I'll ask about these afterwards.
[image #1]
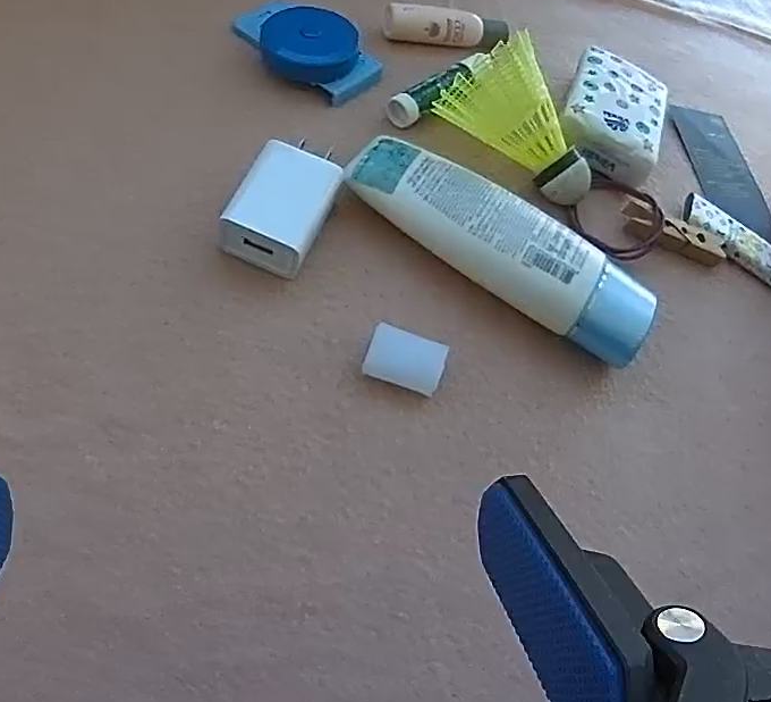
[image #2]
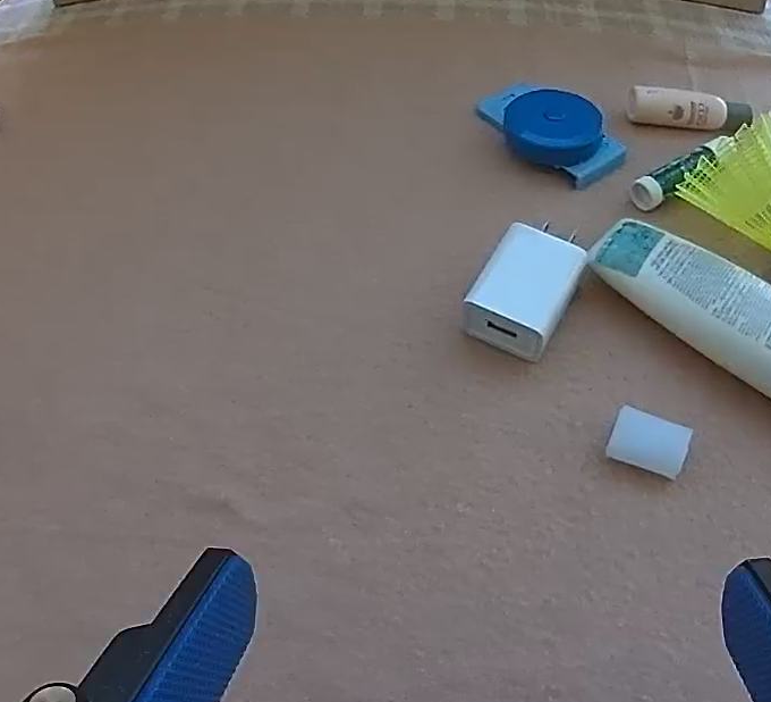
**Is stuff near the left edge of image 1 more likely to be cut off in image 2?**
no

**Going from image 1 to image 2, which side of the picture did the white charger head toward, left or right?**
right

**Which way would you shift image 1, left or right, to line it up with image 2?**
right

